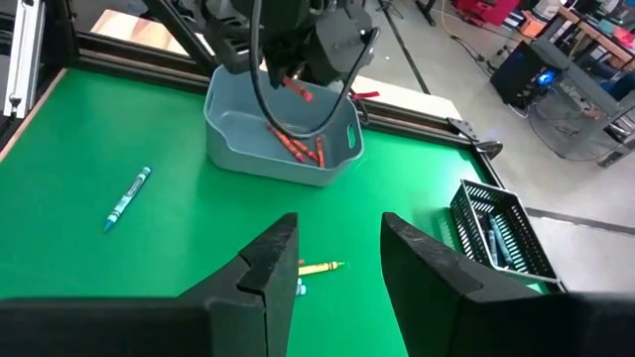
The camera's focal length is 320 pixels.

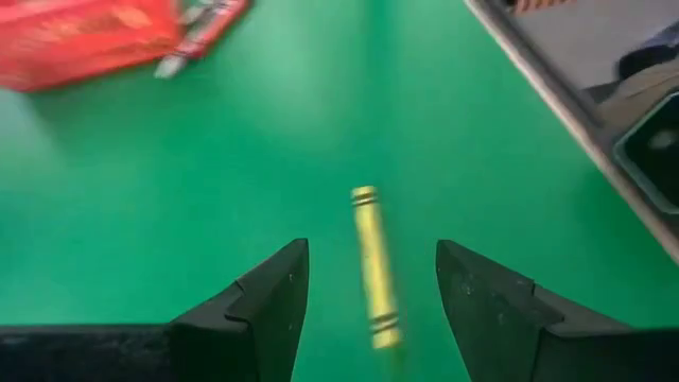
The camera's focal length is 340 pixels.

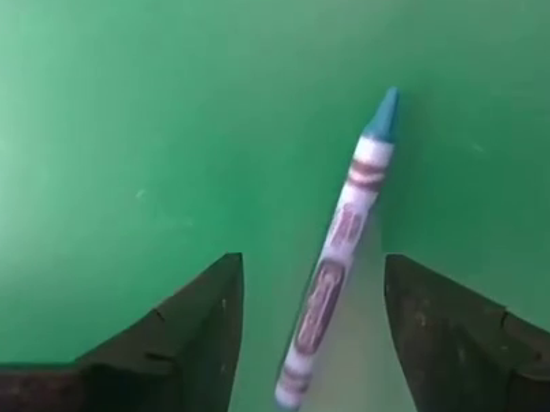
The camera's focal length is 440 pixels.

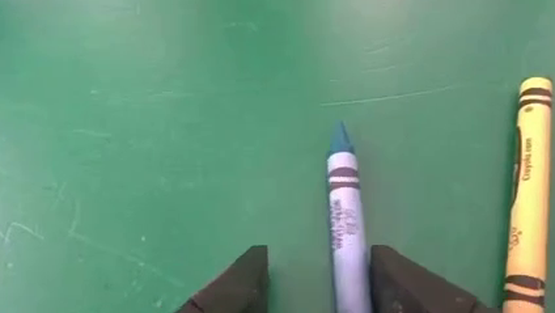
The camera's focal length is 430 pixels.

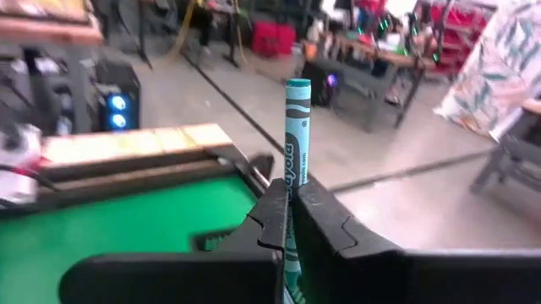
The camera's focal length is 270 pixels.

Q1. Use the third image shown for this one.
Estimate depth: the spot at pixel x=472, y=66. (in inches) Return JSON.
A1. {"result_in": 4.0}

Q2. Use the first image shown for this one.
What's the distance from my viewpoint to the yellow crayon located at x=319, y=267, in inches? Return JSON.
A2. {"result_in": 14.7}

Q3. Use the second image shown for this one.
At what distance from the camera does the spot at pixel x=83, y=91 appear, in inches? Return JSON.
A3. {"result_in": 9.6}

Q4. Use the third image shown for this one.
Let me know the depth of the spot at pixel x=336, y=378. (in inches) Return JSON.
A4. {"result_in": 5.1}

